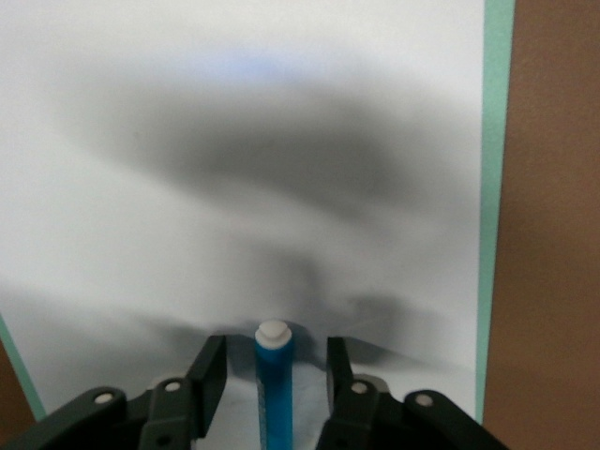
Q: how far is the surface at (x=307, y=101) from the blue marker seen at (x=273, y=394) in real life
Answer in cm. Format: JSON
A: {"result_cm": 11.8}
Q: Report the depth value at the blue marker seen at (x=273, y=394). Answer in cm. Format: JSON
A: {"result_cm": 15.2}
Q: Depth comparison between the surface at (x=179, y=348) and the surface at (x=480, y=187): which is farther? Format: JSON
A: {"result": "surface at (x=179, y=348)"}
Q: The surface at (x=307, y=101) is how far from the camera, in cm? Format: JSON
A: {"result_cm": 12.7}
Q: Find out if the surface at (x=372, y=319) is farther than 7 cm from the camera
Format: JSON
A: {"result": true}
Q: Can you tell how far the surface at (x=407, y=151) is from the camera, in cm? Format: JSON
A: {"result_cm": 13.1}
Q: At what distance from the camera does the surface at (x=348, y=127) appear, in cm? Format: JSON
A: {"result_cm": 12.9}
